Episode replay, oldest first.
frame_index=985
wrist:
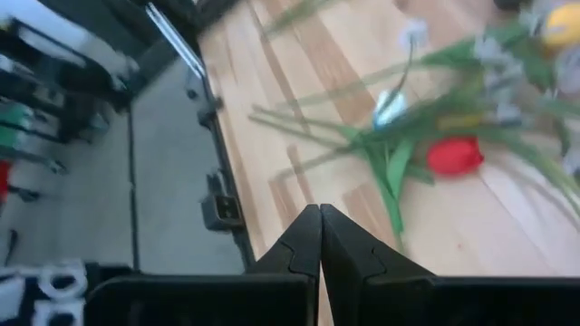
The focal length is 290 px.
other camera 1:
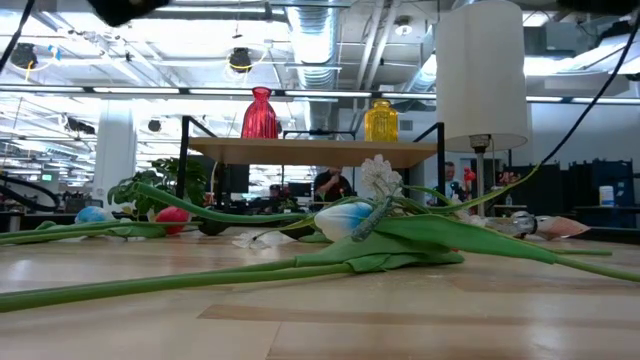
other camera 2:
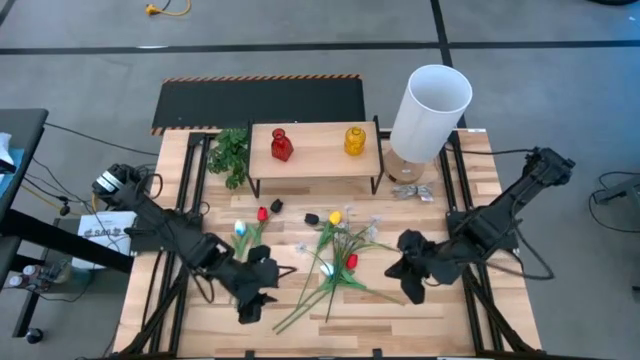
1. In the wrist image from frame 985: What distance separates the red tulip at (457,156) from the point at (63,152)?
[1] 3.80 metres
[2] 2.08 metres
[1]
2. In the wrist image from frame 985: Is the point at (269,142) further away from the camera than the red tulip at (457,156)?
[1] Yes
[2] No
[1]
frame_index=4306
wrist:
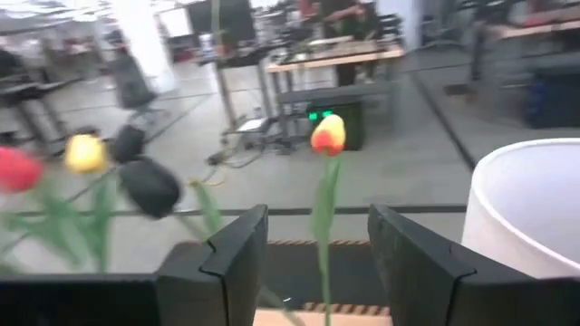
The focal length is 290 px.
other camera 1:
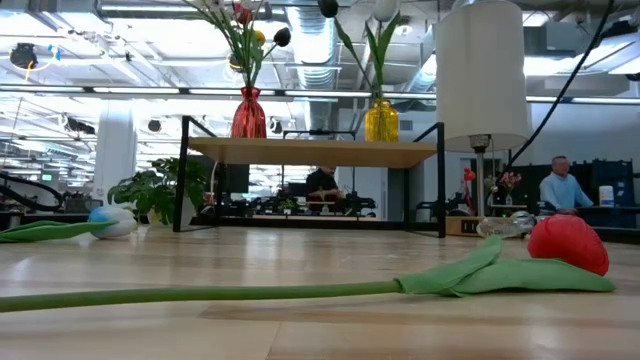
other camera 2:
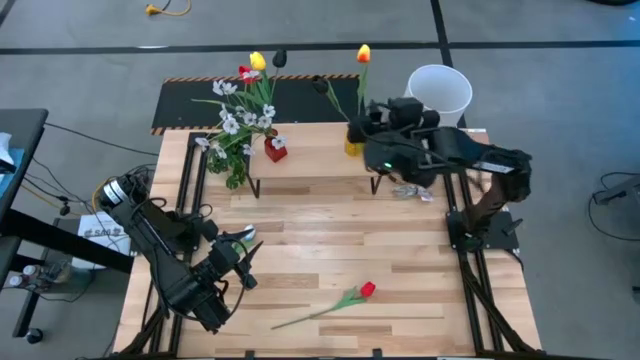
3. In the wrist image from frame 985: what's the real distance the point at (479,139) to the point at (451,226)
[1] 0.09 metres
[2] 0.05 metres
[1]
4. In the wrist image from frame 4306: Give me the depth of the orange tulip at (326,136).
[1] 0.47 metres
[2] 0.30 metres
[2]
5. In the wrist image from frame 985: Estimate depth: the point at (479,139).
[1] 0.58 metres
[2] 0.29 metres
[2]
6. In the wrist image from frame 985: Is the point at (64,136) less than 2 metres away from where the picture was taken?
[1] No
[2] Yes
[1]
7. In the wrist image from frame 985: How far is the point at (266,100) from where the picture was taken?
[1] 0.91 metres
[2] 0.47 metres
[2]
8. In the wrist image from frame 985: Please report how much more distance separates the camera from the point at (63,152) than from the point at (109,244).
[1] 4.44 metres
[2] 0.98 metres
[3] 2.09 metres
[2]
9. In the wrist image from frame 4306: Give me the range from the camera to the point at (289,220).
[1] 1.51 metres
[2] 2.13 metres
[2]
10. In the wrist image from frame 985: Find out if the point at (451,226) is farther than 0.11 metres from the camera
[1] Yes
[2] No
[1]
